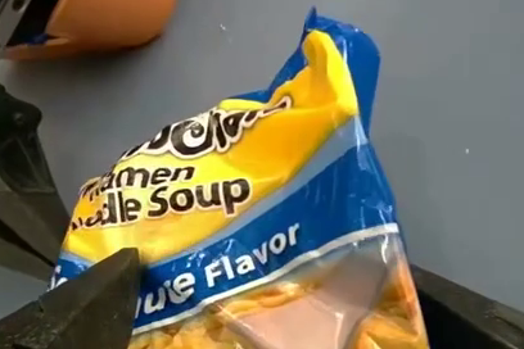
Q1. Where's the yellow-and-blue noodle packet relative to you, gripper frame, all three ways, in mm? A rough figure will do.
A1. Shift 1 mm to the right, 1 mm down and 28 mm back.

